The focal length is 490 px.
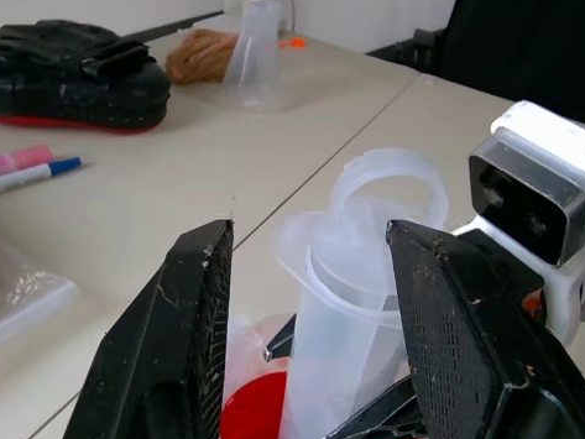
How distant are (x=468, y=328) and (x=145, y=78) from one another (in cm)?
52.1

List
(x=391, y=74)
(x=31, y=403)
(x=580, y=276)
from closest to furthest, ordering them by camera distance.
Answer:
1. (x=580, y=276)
2. (x=31, y=403)
3. (x=391, y=74)

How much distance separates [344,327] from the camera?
0.141 metres

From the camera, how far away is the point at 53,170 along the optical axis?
0.438 m

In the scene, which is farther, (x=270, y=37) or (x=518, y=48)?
(x=518, y=48)

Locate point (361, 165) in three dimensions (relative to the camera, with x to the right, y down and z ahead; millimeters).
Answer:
(19, -15, 134)

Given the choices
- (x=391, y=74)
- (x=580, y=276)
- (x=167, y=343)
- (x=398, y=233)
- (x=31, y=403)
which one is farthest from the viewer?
(x=391, y=74)

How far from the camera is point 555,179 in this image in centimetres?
15.8

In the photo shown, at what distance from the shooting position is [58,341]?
12.33 inches

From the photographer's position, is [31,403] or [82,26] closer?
[31,403]

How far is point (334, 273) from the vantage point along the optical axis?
13.6cm

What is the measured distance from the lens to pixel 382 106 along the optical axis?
0.695 m

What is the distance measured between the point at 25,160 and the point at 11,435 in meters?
0.260

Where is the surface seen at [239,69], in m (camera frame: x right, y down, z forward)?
(-0.067, -0.185, 0.593)

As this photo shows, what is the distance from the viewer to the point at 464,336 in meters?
0.068

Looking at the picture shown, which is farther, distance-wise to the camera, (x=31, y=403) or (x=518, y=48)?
(x=518, y=48)

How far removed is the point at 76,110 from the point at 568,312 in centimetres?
46.6

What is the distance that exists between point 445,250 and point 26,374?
0.981 ft

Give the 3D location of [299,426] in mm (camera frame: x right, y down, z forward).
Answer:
(2, 77, 185)

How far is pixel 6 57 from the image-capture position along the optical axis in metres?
0.477

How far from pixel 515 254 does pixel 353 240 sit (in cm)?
9.3

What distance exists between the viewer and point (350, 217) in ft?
0.459

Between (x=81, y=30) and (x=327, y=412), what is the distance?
54.0 centimetres
